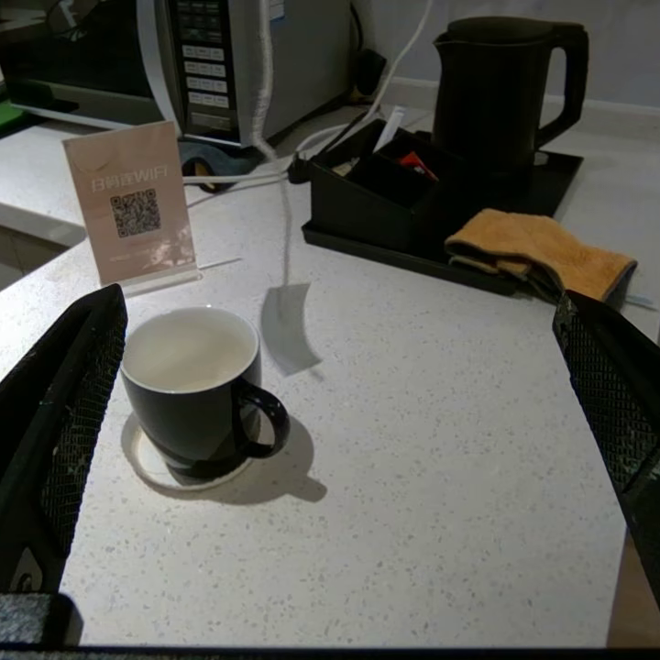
Which should a helper touch first if told to work through the objects from left to right in this photo, the black kettle or the cup?
The cup
Sweeping a ruler's edge bottom-to-top across the picture, which object does it meet first, the black kettle or the cup?
The cup
Compared with the left side of the image, does the right side show more or less of the orange cloth at pixel column 514, row 244?
More
Reading the image from right to left, which do you come to first, the black kettle or the cup?
The black kettle
Hit the QR sign sideways toward the farthest side edge of the frame. Which way is that, left or right?
Right
If the orange cloth at pixel column 514, row 244 were pushed to the right in the image, would it end up nearer the photo's centre?
No
